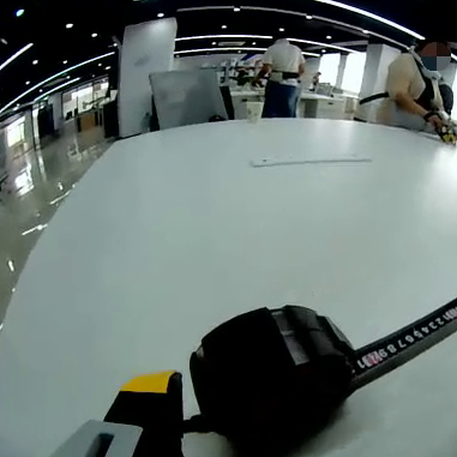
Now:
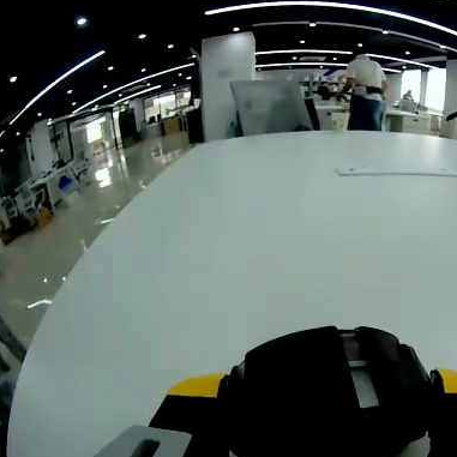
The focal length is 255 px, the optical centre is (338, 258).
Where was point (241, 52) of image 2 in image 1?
[162, 38]
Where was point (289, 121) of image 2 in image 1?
[204, 111]
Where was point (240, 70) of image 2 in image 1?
[158, 57]
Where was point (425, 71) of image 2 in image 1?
[344, 55]
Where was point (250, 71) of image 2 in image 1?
[168, 58]
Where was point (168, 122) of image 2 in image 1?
[84, 117]
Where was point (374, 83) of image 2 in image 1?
[291, 68]
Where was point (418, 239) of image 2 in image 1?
[332, 223]
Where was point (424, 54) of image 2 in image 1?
[345, 38]
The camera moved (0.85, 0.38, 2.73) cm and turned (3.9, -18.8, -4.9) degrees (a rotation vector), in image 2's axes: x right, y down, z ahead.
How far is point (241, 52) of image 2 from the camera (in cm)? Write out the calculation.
In image 1: (162, 38)
Lens distortion: too large to triangulate
Depth by eye ≈ 289.8 cm
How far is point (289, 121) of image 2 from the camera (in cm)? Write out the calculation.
In image 1: (204, 111)
Lens distortion: too large to triangulate
Depth by eye ≈ 113.9 cm
